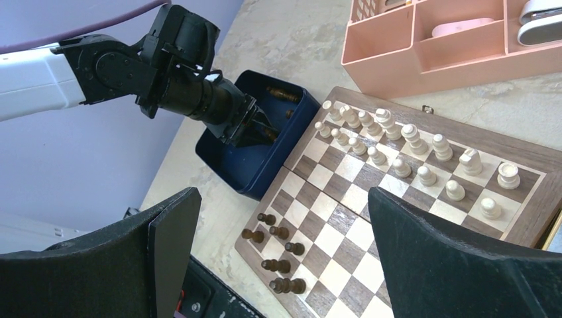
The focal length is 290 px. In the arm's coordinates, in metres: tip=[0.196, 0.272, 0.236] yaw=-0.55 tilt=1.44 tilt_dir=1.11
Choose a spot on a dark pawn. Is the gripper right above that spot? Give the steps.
Dark pawn: pixel (256, 235)
Where the gripper would land: (402, 257)
Error right in the image ≈ -0.184 m
Error up in the image ≈ 0.050 m
Image right, in the arm's axes = (cos(yaw), sin(yaw)) = (cos(-0.55), sin(-0.55)) = (0.853, -0.523)
Image up, in the arm's axes = (-sin(yaw), cos(yaw)) = (0.523, 0.853)
Move = error right × image right + error up × image up = -0.184 × (0.853, -0.523) + 0.050 × (0.523, 0.853) = (-0.131, 0.139) m
Target = tip + move = (0.196, 0.272) + (-0.131, 0.139) = (0.065, 0.411) m
Length of the move = √((-0.131)² + 0.139²) = 0.191 m
Lined up (within 0.02 m)? 0.191 ≥ 0.02, so no
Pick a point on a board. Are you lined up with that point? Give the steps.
Board: pixel (315, 198)
Where the gripper would land: (402, 257)
Error right in the image ≈ -0.095 m
Error up in the image ≈ 0.086 m
Image right, in the arm's axes = (cos(yaw), sin(yaw)) = (cos(-0.55), sin(-0.55)) = (0.853, -0.523)
Image up, in the arm's axes = (-sin(yaw), cos(yaw)) = (0.523, 0.853)
Move = error right × image right + error up × image up = -0.095 × (0.853, -0.523) + 0.086 × (0.523, 0.853) = (-0.036, 0.123) m
Target = tip + move = (0.196, 0.272) + (-0.036, 0.123) = (0.160, 0.395) m
Length of the move = √((-0.036)² + 0.123²) = 0.128 m
Lined up (within 0.02 m)? 0.128 ≥ 0.02, so no
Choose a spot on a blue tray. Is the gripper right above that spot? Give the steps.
Blue tray: pixel (246, 165)
Where the gripper would land: (402, 257)
Error right in the image ≈ -0.240 m
Error up in the image ≈ 0.191 m
Image right, in the arm's axes = (cos(yaw), sin(yaw)) = (cos(-0.55), sin(-0.55)) = (0.853, -0.523)
Image up, in the arm's axes = (-sin(yaw), cos(yaw)) = (0.523, 0.853)
Move = error right × image right + error up × image up = -0.240 × (0.853, -0.523) + 0.191 × (0.523, 0.853) = (-0.105, 0.288) m
Target = tip + move = (0.196, 0.272) + (-0.105, 0.288) = (0.091, 0.560) m
Length of the move = √((-0.105)² + 0.288²) = 0.307 m
Lined up (within 0.02 m)? 0.307 ≥ 0.02, so no
